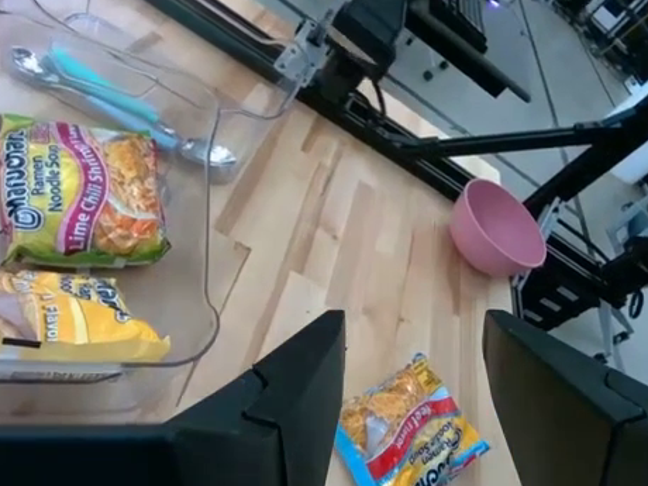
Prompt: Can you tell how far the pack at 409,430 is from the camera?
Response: Close to 373 millimeters.

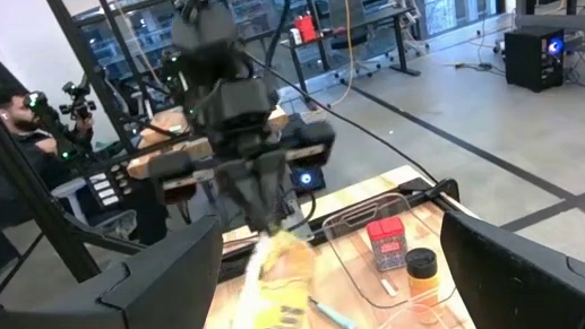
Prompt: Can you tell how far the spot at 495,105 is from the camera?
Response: Close to 3216 millimeters.

